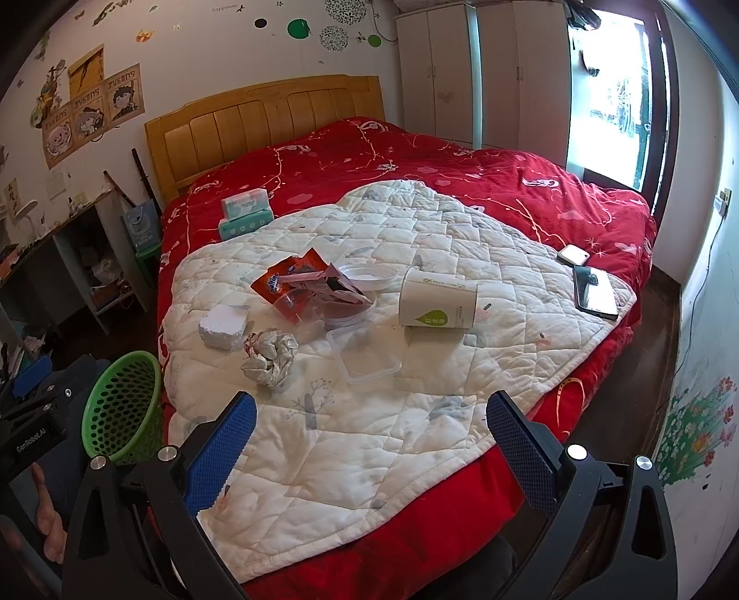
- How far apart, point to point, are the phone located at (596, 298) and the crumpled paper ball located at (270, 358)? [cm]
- 48.9 cm
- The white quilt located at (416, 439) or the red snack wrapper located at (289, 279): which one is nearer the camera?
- The white quilt is nearer.
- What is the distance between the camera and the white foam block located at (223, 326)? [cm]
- Depth: 33.7 cm.
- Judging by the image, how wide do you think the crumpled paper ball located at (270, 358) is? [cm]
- That'd be about 5.1 cm.
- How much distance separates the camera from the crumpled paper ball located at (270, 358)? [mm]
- It's 286 mm away.
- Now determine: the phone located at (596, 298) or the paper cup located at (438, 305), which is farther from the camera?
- The phone is farther.
